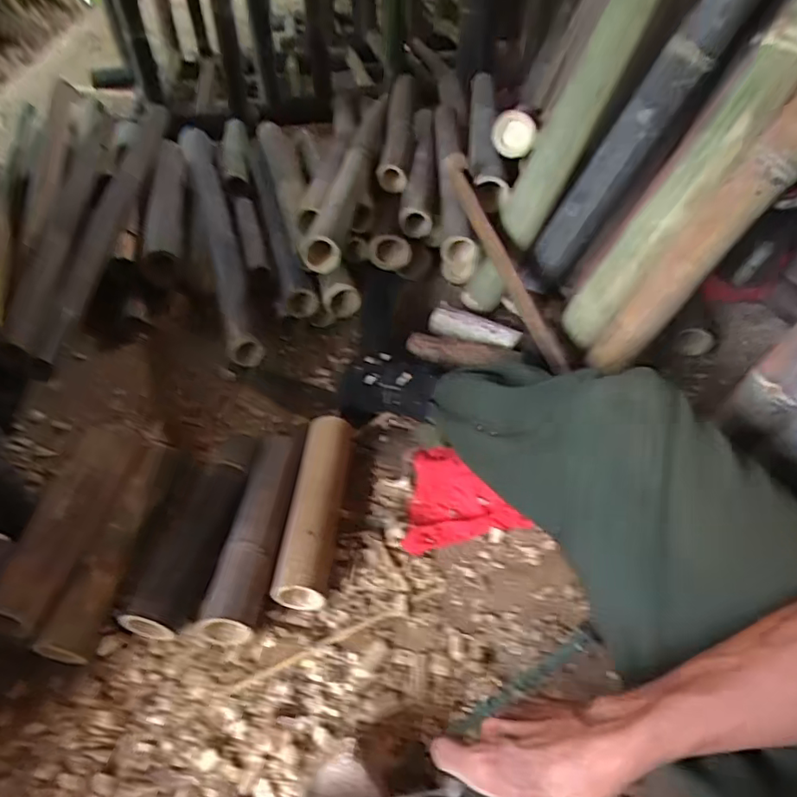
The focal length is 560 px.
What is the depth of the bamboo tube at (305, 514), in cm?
71.1
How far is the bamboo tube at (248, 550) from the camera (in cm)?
69.1
